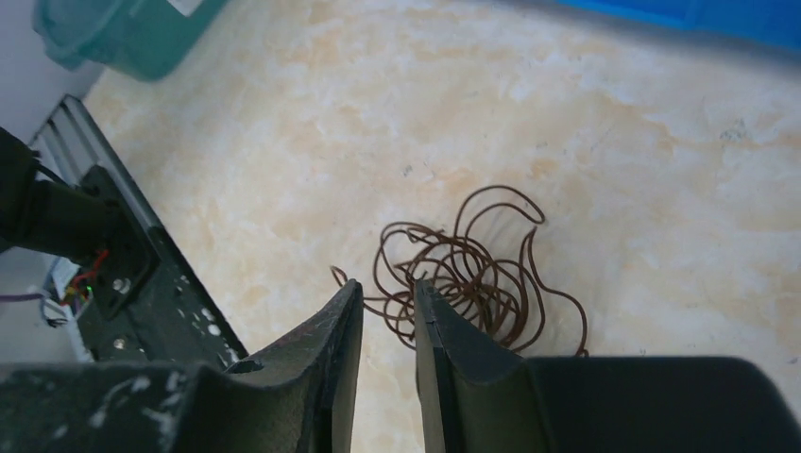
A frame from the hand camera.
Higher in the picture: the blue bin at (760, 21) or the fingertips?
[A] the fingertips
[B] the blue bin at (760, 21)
[B]
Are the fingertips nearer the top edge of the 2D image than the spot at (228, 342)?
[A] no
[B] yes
[B]
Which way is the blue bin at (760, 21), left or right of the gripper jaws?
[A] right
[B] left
[A]
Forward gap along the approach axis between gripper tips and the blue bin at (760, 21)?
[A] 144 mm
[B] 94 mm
[B]
